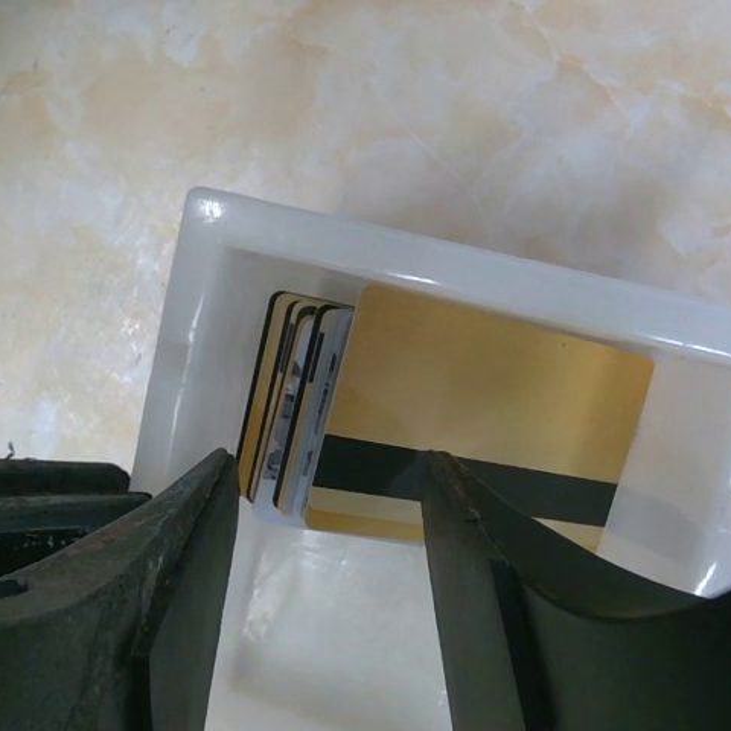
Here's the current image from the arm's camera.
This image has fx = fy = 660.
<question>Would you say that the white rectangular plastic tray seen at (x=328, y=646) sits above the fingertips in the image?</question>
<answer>no</answer>
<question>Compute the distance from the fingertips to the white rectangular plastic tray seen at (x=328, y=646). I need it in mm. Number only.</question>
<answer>98</answer>
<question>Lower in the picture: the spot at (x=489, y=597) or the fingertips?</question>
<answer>the spot at (x=489, y=597)</answer>
